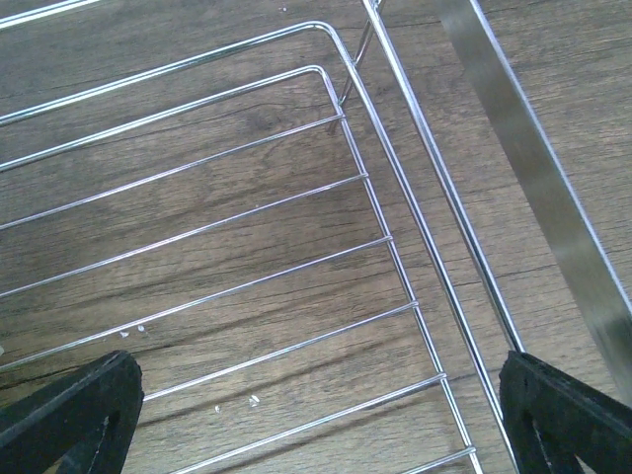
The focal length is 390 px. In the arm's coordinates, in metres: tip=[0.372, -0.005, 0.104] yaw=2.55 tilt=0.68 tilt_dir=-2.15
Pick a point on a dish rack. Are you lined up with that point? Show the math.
Dish rack: at (352, 69)
Where the gripper would land if lowered vertically: (322, 355)
Error right in the image ≈ 0.012 m
Error up in the image ≈ 0.111 m
Image right, in the arm's axes = (cos(yaw), sin(yaw)) = (cos(2.55), sin(2.55)) = (-0.830, 0.558)
Image up, in the arm's axes = (-sin(yaw), cos(yaw)) = (-0.558, -0.830)
Move = error right × image right + error up × image up = 0.012 × (-0.830, 0.558) + 0.111 × (-0.558, -0.830) = (-0.072, -0.085) m
New position = tip + move = (0.372, -0.005) + (-0.072, -0.085) = (0.300, -0.090) m
Length of the move = √((-0.072)² + (-0.085)²) = 0.111 m
Lined up (within 0.02 m)? 0.111 ≥ 0.02, so no
